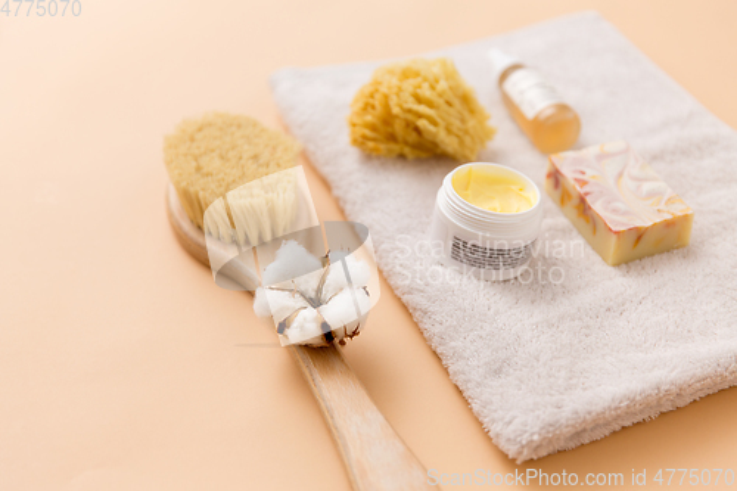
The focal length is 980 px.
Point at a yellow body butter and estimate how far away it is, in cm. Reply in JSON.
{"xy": [494, 189], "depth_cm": 59.4}
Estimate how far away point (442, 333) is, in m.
0.555
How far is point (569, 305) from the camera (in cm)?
56.6
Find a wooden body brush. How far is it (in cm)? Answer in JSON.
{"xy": [316, 364], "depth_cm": 52.4}
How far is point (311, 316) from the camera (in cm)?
51.6
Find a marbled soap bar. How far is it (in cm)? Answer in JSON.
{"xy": [618, 202], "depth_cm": 59.4}
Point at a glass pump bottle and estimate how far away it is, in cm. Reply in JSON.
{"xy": [535, 105], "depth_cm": 67.9}
